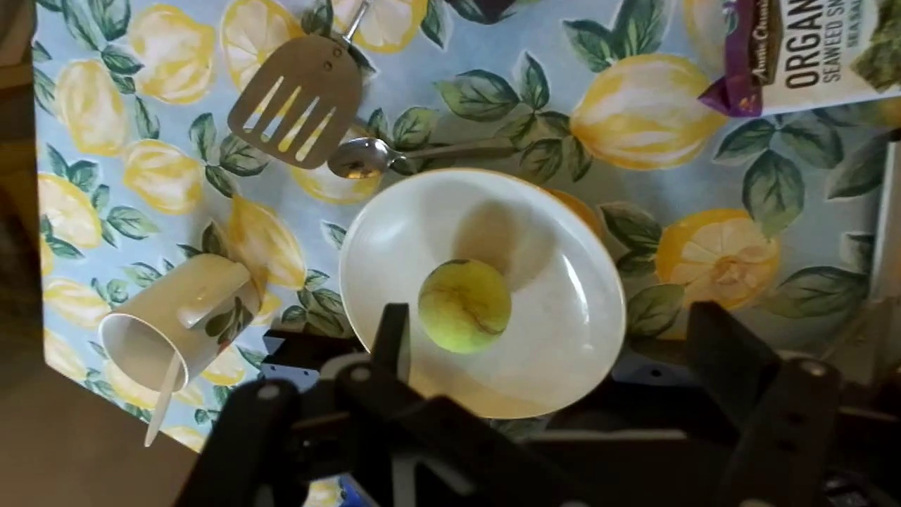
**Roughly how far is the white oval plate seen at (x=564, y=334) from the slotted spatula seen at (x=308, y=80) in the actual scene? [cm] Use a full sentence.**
The Euclidean distance from the white oval plate seen at (x=564, y=334) to the slotted spatula seen at (x=308, y=80) measures 25.6 centimetres.

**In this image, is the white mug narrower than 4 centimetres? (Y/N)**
N

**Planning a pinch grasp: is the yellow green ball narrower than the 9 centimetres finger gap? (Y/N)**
Y

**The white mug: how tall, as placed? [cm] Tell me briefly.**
The white mug stands 9.6 centimetres high.

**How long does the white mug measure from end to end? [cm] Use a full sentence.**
The real-world length of the white mug comes to approximately 13.2 centimetres.

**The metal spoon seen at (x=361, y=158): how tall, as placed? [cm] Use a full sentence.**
As it sits, the metal spoon seen at (x=361, y=158) is 2.2 centimetres tall.

